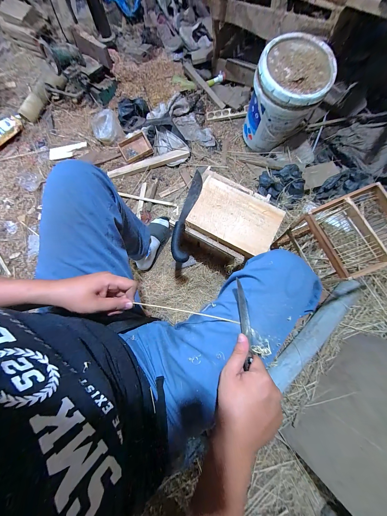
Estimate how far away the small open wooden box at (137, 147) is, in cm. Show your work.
Opposite edges: (121, 155), (149, 141)
Actual span ≈ 16.5 cm
Span in pixels = √((149 - 121)² + (155 - 141)²) = 31 px
Focal length ≈ 180 px
Depth = focal length × actual span / span in pixels = 180 × 16.5 / 31 = 95.8 cm
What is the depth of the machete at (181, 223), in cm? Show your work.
Opposite edges: (197, 168), (179, 264)
Actual span ≈ 34.3 cm
Span in pixels = √((197 - 179)² + (264 - 168)²) = 98 px
Depth = focal length × actual span / span in pixels = 180 × 34.3 / 98 = 63.0 cm
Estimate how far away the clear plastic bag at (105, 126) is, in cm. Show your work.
Opposite edges: (104, 109), (104, 144)
Actual span ≈ 19.8 cm
Span in pixels = 144 - 109 = 35 px
Depth = focal length × actual span / span in pixels = 180 × 19.8 / 35 = 101.8 cm
